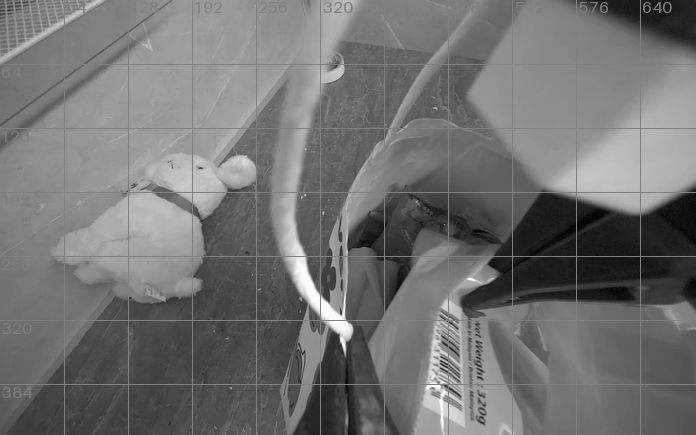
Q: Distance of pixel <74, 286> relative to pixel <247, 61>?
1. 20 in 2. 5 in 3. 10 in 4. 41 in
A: 1.
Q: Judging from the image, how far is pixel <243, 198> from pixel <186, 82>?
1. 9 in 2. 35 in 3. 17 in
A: 1.
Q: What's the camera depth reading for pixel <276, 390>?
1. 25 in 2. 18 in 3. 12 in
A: 3.
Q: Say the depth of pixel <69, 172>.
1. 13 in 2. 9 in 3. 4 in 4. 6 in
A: 1.
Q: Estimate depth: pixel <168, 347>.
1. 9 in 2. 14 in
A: 2.
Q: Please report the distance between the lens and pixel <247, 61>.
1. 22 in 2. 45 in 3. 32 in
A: 1.
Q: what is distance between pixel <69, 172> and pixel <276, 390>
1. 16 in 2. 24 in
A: 1.
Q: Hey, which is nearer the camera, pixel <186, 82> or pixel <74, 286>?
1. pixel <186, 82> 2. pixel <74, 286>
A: 2.
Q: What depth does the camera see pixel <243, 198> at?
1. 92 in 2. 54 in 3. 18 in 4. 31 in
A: 3.
